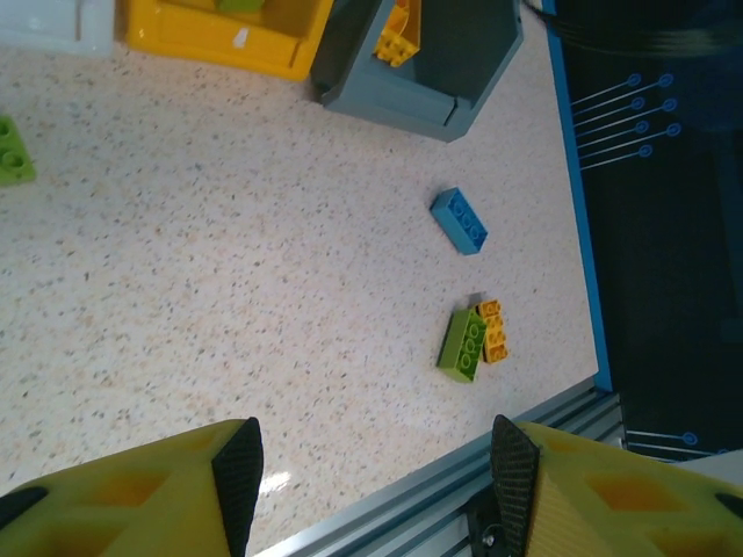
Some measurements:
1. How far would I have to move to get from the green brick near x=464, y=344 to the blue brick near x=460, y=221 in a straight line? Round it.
approximately 0.12 meters
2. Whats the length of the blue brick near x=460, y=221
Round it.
approximately 0.07 meters
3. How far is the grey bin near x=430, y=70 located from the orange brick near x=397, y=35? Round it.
approximately 0.07 meters
